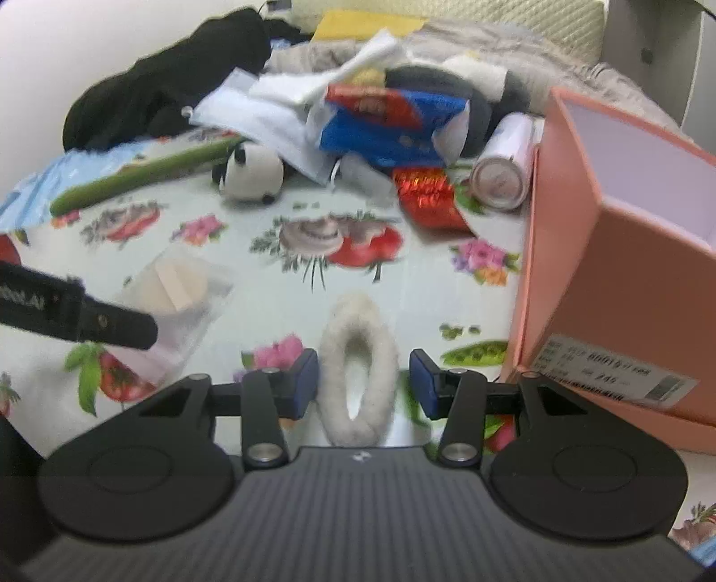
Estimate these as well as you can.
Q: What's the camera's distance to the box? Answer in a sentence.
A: The depth is 0.087 metres.
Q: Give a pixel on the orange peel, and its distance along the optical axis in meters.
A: I don't see the orange peel anywhere in the frame.
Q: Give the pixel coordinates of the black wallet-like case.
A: I can't tell, because I don't see any black wallet-like case.
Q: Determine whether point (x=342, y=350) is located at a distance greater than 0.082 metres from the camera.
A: yep
